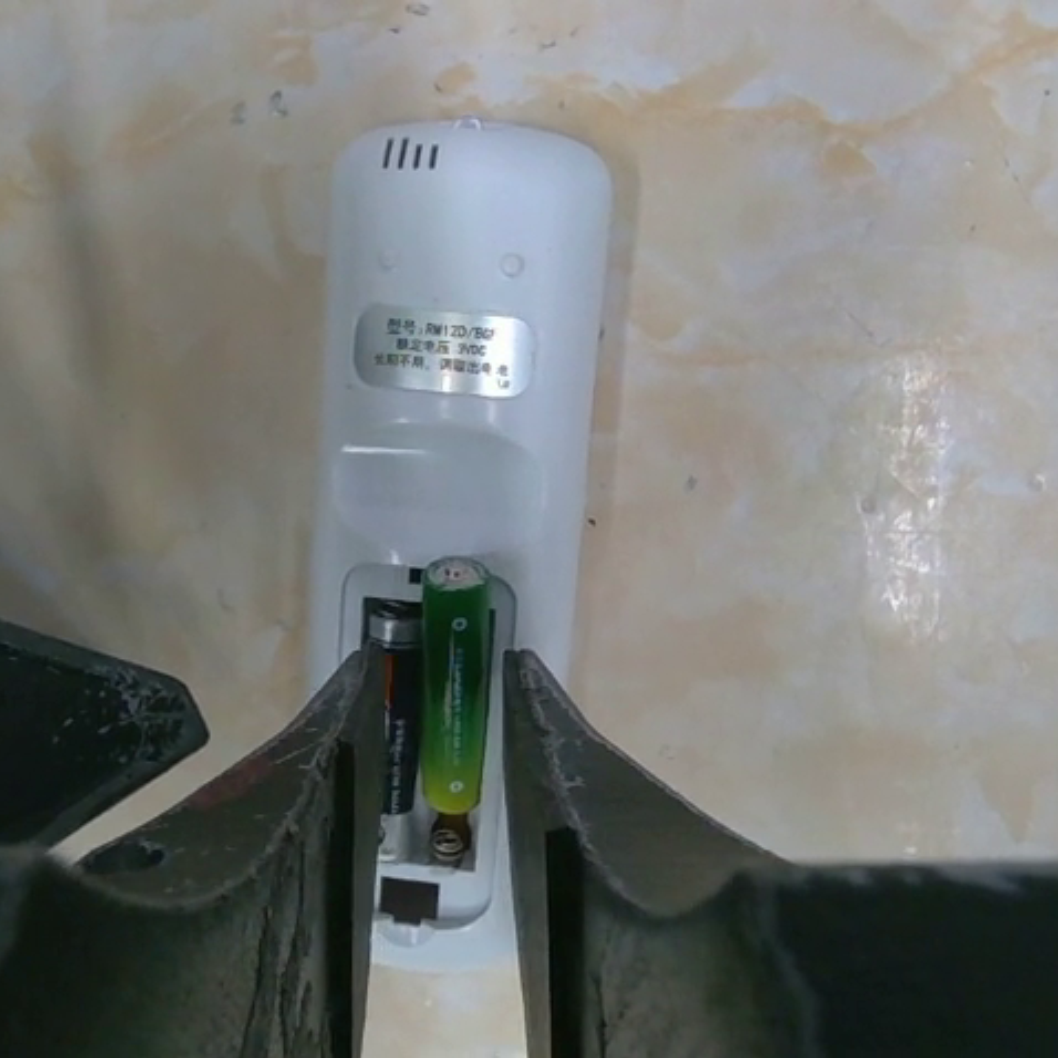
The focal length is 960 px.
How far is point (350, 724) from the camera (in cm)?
11.2
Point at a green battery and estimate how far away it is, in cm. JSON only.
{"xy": [459, 636], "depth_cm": 14.4}
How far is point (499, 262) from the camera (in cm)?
14.2
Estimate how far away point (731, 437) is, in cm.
16.2
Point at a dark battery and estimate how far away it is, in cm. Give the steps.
Location: (395, 618)
Edge pixels: (392, 602), (402, 814)
Size in the image = √((402 - 392)² + (814 - 602)²) = 212 px
Real size ≈ 3.6 cm
Distance = focal length · real size / size in the image = 960 · 3.6 / 212 = 16.3 cm
